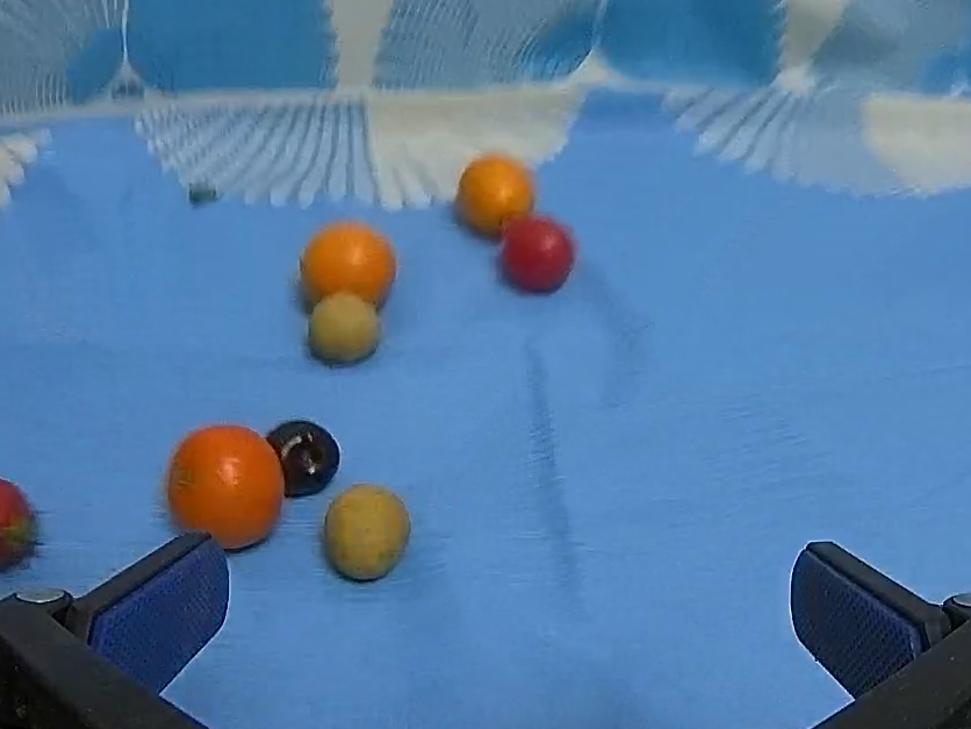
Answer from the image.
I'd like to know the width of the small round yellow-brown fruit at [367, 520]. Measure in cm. 2.5
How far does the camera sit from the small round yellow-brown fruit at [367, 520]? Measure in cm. 24.4
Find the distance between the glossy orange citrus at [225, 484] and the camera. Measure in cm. 24.1
